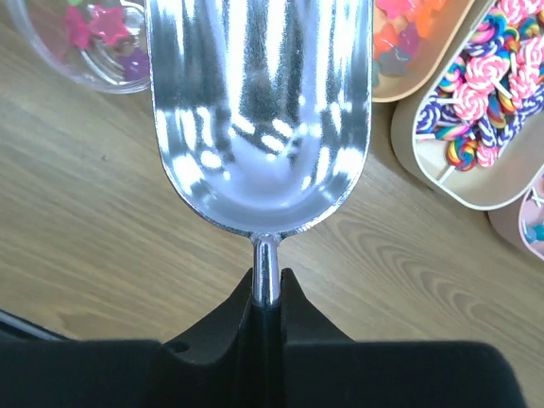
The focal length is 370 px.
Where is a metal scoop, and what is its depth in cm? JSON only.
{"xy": [261, 82], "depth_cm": 9.3}
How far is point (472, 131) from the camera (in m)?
0.259
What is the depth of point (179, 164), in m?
0.102
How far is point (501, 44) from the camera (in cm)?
23.6
